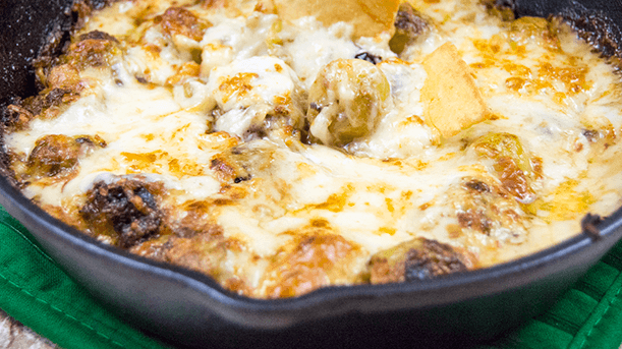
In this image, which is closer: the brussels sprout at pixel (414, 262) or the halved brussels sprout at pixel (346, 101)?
The brussels sprout.
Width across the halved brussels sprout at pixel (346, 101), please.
Approximately 1.0 inches.
